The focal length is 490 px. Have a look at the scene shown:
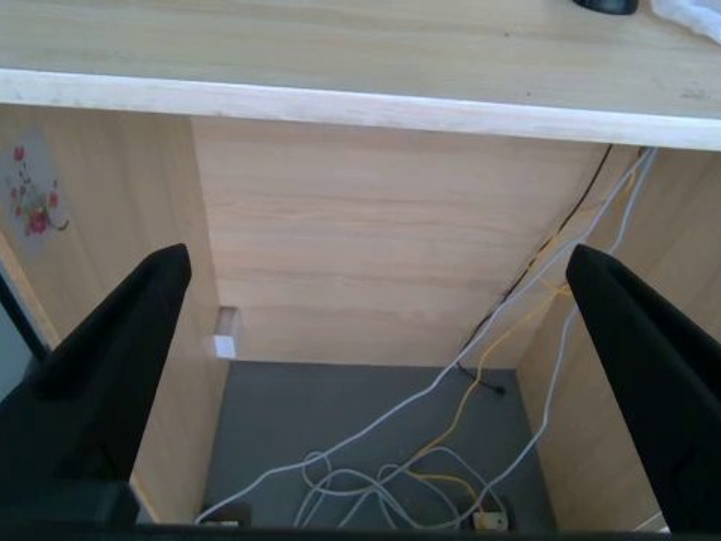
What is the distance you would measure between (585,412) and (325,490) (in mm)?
566

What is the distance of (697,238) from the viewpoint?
741mm

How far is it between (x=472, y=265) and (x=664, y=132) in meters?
0.777

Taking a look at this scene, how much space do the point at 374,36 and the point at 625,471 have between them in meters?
0.879

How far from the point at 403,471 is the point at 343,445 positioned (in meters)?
0.146

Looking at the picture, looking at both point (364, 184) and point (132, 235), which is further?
point (364, 184)

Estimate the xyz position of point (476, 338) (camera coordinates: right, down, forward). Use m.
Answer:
(0.282, 0.169, 1.207)

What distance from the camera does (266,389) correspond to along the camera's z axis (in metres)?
1.191

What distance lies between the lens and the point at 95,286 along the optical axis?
19.71 inches

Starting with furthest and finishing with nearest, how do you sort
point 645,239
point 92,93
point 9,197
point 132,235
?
1. point 645,239
2. point 132,235
3. point 9,197
4. point 92,93

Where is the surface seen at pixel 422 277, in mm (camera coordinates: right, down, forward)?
(133, 17, 1068)

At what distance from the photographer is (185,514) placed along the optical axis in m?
0.885

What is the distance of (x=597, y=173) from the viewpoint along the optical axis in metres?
0.890

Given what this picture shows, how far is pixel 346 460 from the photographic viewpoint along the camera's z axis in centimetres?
110.5

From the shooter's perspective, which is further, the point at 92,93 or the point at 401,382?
the point at 401,382

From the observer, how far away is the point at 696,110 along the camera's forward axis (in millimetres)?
284

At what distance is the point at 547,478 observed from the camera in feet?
3.697

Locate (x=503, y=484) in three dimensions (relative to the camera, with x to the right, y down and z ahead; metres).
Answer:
(0.325, 0.488, 1.119)

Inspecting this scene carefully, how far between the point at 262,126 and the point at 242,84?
0.582 meters

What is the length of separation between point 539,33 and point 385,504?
0.984m

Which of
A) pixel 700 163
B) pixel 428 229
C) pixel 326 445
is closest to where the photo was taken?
pixel 700 163

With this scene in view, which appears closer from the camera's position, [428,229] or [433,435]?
[428,229]

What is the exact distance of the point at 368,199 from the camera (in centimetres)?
91.8
